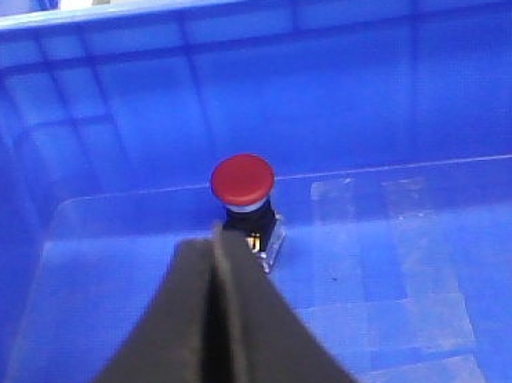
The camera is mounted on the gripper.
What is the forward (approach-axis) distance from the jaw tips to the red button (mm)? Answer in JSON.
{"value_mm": 268}
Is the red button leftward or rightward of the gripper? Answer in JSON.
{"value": "right"}
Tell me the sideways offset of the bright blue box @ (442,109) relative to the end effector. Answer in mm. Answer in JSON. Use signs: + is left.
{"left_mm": -154}
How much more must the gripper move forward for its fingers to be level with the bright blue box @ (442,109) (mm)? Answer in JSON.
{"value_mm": 322}
